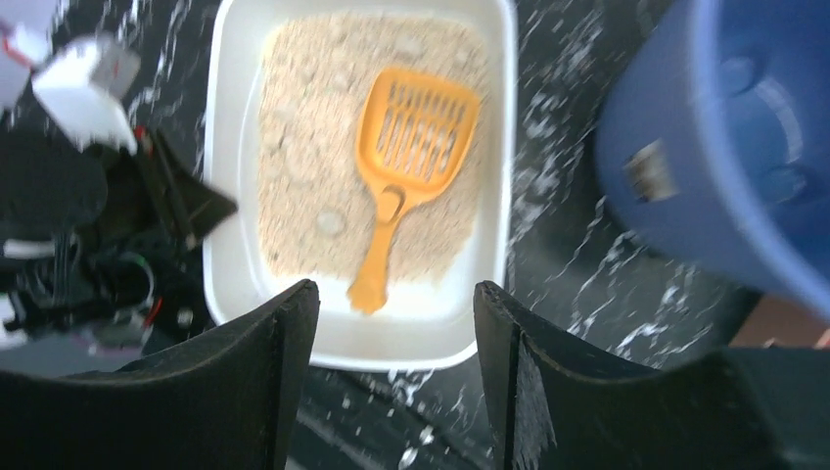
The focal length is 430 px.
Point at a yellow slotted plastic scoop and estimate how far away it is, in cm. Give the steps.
Pixel: (419, 117)
Opposite edges: (356, 309), (433, 76)
Size in the image = √((433 − 356)² + (309 − 76)²) = 245 px
True size ≈ 24.5 cm
Depth = focal length × true size / size in the image = 430 × 24.5 / 245 = 43.0 cm
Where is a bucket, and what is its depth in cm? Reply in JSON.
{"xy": [713, 136], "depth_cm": 15.0}
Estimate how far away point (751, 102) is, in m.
0.382
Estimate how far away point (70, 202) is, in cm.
21.6
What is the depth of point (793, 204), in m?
0.357
